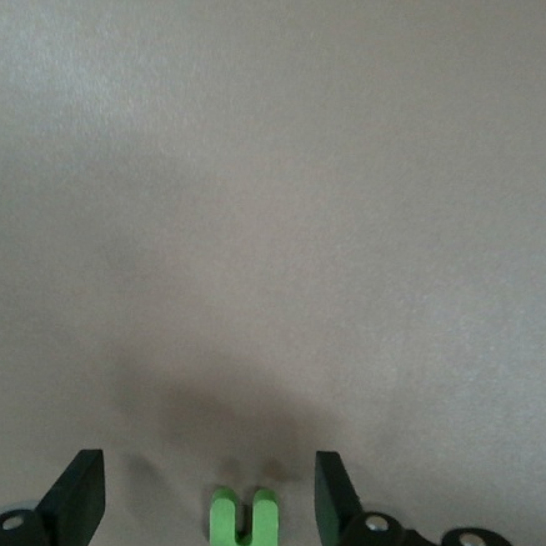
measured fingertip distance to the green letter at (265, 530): 2.3 cm
